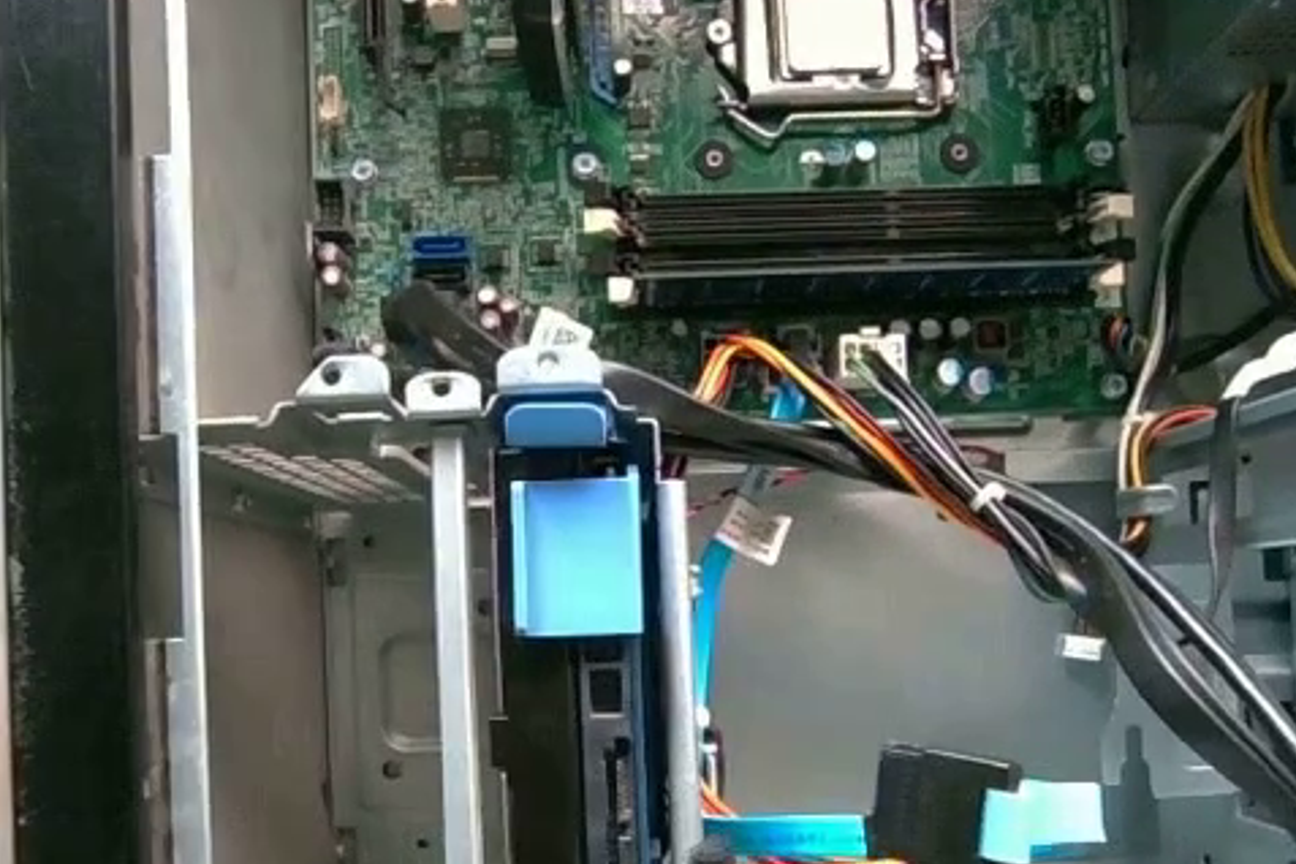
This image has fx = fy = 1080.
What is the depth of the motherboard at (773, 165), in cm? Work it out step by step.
True span ≈ 24.4 cm
Opposite edges: (316, 165), (1118, 165)
Apparent span = 1118 - 316 = 802 px
Distance from the camera = focal length · true span / apparent span = 1080 · 24.4 / 802 = 32.9 cm
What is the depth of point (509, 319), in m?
0.316
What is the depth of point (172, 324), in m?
0.168
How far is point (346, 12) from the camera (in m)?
0.323
